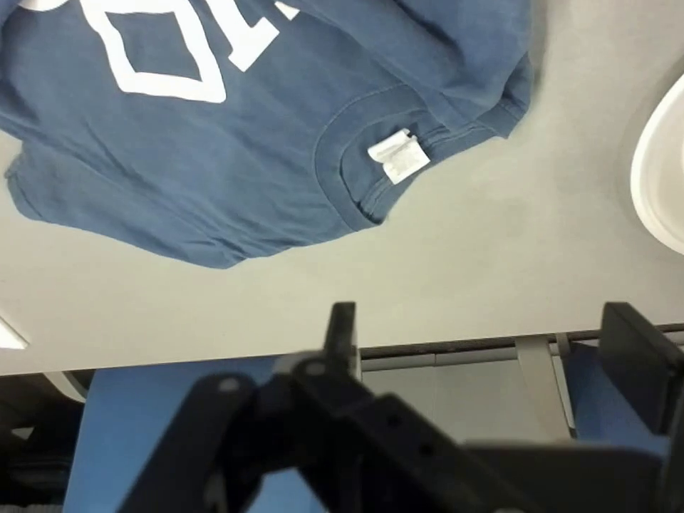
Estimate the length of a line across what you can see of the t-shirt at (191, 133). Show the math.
Real span ≈ 38.2 cm
Edges: (11, 133), (507, 133)
Span in pixels = 507 − 11 = 496 px
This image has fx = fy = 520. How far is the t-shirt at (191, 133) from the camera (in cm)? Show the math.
Depth = focal length × real span / span in pixels = 520 × 38.2 / 496 = 40.0 cm
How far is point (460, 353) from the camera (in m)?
1.776
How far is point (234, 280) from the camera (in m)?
0.543
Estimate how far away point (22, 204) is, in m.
0.466
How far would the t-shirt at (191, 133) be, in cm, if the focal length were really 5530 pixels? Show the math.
Depth = focal length × real span / span in pixels = 5530 × 38.2 / 496 = 425.9 cm
